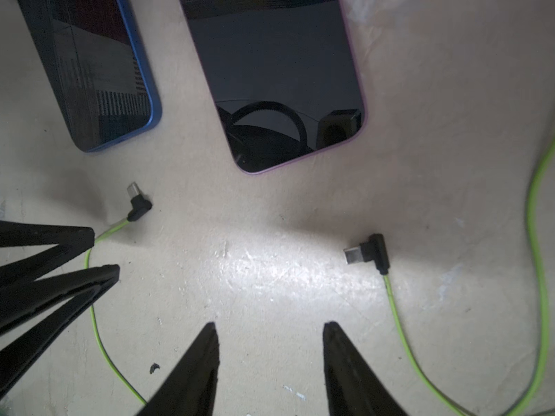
In gripper-forward terms, how far away is the blue-edged phone located at (84, 33) from the tips?
A: 22.3 cm
B: 10.7 cm
C: 5.2 cm
D: 46.2 cm
Answer:
B
To get my fingers lined up with the blue-edged phone located at (84, 33), which way and how far do I move sideways?
A: right: 11.5 cm
B: left: 11.5 cm
Answer:
B
